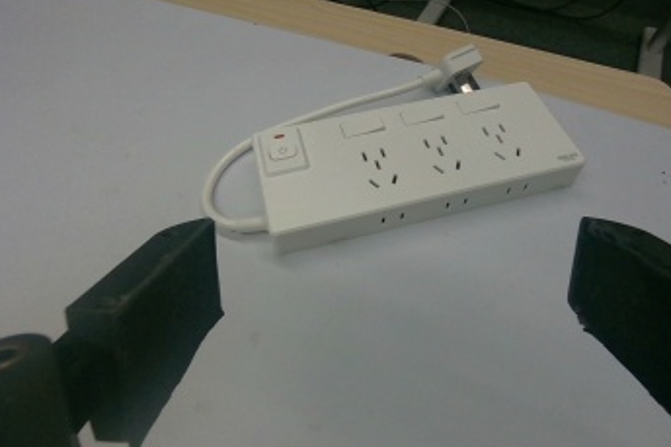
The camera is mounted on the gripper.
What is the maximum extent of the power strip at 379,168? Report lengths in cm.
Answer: 20.9 cm
